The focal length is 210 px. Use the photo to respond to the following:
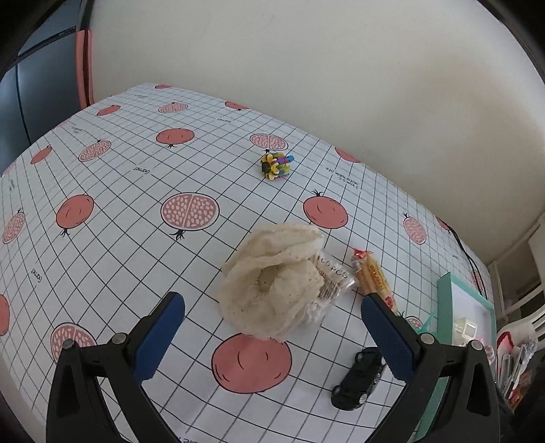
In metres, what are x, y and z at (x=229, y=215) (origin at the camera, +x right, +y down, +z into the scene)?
(-0.050, -0.022, 0.247)

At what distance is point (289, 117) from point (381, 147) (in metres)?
0.25

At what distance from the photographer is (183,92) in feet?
1.48

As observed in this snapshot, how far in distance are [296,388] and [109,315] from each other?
0.622 feet

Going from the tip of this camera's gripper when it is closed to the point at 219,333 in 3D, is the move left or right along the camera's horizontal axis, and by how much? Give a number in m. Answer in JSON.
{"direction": "left", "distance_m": 0.046}

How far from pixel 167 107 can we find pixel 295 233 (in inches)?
17.92

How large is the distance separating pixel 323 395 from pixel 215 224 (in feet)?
0.71

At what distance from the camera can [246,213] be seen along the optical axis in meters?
0.25

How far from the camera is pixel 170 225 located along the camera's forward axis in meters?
0.22

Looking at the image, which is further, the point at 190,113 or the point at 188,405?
the point at 190,113

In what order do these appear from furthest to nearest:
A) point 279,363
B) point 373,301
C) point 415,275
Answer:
point 415,275, point 279,363, point 373,301

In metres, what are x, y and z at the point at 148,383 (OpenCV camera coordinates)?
(-0.107, 0.129, 0.122)

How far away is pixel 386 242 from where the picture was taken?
0.29m

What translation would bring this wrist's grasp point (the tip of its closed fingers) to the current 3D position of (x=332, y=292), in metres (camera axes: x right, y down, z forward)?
(0.058, 0.020, 0.056)

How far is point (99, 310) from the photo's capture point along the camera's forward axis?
14.3cm

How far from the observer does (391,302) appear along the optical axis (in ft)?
0.64

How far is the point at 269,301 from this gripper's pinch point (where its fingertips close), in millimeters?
21

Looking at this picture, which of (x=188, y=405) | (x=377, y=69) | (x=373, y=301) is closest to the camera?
(x=373, y=301)

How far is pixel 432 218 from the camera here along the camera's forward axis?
1.249ft

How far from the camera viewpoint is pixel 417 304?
0.24 m

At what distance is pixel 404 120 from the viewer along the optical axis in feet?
1.19

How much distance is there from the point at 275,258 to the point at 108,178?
10.83 inches

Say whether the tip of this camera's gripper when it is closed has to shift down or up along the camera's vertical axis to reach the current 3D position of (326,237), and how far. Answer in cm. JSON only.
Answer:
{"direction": "up", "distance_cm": 3.0}

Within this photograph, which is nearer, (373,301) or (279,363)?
(373,301)

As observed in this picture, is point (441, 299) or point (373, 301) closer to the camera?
point (373, 301)

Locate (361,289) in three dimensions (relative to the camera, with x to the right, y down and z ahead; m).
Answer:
(0.108, 0.067, 0.230)

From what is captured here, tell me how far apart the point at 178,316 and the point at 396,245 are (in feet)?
1.04
